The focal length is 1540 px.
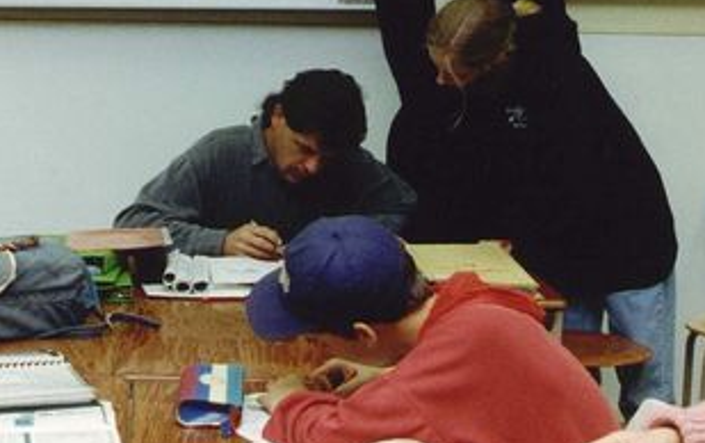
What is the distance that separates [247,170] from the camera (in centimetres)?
395

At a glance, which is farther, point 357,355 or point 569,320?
point 569,320

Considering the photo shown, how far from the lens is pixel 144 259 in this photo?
3.35 metres

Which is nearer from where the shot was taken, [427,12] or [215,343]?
[215,343]

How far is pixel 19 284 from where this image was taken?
114 inches

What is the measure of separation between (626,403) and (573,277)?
406 millimetres

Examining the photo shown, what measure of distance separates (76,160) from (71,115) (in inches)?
5.6

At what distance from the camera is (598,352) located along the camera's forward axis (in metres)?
3.69

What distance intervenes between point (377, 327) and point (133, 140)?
251 centimetres

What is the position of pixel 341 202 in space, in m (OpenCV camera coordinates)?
(-0.03, -0.05, 3.96)

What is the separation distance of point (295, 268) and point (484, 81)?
5.12 ft

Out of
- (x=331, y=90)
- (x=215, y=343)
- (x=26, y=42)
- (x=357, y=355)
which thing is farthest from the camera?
(x=26, y=42)

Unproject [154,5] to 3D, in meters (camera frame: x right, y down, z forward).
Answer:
(-0.58, -0.63, 4.45)

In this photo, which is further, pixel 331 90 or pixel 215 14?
pixel 215 14

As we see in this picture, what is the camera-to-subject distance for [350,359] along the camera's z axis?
265 cm

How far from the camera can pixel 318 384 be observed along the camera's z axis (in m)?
2.46

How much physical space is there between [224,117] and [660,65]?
1.31 meters

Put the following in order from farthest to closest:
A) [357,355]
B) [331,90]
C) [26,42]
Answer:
1. [26,42]
2. [331,90]
3. [357,355]

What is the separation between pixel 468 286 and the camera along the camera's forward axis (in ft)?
7.20

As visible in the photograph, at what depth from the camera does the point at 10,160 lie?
15.1 feet

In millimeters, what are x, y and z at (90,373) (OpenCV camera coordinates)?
(-453, 263, 2643)

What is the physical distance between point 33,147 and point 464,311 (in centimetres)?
281

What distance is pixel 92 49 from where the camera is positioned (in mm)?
4555
